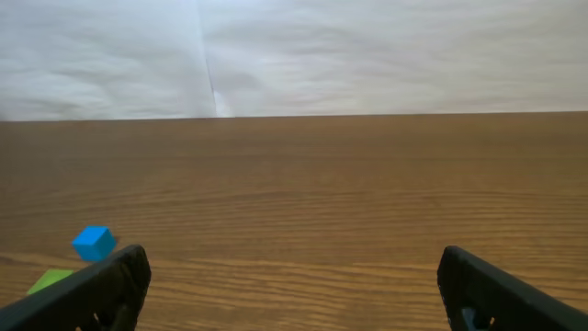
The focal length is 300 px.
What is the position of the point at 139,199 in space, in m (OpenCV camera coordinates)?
(-0.216, 0.044, 0.422)

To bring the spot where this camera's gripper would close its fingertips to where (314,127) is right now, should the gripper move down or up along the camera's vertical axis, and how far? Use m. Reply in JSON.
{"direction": "up", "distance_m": 0.112}

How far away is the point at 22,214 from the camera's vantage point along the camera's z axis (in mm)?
408

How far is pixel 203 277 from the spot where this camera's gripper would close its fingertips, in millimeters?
237

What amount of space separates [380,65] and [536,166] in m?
0.298

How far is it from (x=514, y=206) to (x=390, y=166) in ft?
0.529

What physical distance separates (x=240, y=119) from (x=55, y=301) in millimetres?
596

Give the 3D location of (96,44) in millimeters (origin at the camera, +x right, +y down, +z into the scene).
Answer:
(-389, -247, 593)

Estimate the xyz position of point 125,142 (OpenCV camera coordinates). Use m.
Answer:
(-0.324, -0.050, 0.580)

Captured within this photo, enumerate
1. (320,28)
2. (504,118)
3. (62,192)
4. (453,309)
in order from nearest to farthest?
(453,309), (62,192), (320,28), (504,118)

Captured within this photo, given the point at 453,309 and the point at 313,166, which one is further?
the point at 313,166

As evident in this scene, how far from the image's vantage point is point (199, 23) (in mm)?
553

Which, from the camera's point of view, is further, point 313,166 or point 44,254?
point 313,166

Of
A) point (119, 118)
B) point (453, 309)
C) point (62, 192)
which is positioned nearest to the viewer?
point (453, 309)

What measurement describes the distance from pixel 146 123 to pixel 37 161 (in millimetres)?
202

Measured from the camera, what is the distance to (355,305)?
0.879ft

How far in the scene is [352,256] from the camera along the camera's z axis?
316mm

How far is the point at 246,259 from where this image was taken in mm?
321

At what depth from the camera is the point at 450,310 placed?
8.9 cm

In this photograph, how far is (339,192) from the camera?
0.410 metres

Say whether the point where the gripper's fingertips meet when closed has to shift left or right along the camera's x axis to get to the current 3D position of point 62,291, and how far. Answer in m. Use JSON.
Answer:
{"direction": "left", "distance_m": 0.054}

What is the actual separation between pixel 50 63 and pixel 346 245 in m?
0.708

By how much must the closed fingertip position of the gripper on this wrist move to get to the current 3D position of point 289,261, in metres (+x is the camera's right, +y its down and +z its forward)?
(-0.003, 0.067, 0.216)

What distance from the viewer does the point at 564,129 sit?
20.53 inches

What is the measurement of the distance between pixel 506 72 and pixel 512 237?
0.372 metres

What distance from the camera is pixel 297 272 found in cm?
30.3

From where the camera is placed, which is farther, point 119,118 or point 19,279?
point 119,118
